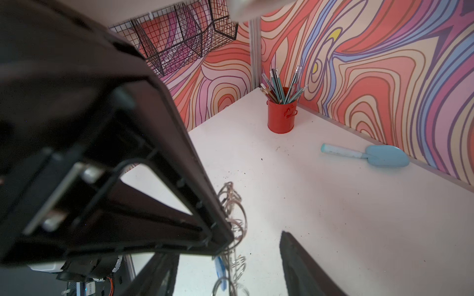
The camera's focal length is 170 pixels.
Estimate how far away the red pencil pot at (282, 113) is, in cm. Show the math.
Physical span ≈ 8.5 cm
Opposite edges: (268, 115), (294, 117)
Span in the image = √((294 − 268)² + (117 − 115)²) = 26 px
Depth = focal length × physical span / span in the image = 170 × 8.5 / 26 = 55.6 cm
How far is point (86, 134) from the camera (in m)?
0.042
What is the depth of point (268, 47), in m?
0.687
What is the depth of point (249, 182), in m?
0.485
